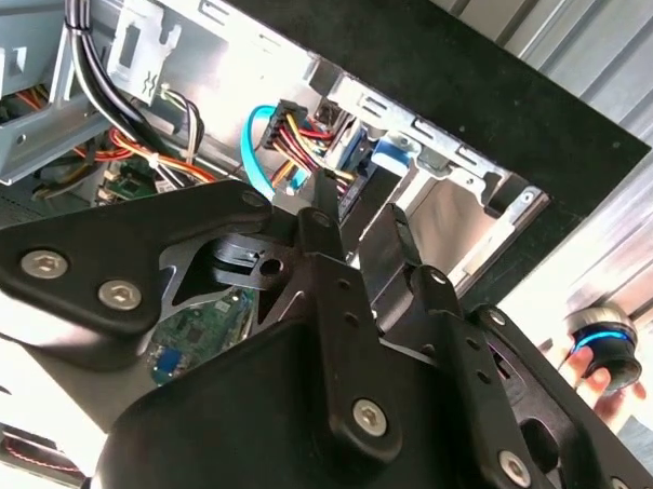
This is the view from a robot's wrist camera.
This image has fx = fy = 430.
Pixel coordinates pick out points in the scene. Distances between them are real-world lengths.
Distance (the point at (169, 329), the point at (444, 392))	42.0 cm
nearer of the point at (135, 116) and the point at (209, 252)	The point at (209, 252)
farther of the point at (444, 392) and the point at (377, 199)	The point at (377, 199)
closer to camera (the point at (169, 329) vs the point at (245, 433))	The point at (245, 433)
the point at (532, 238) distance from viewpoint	18.7 cm
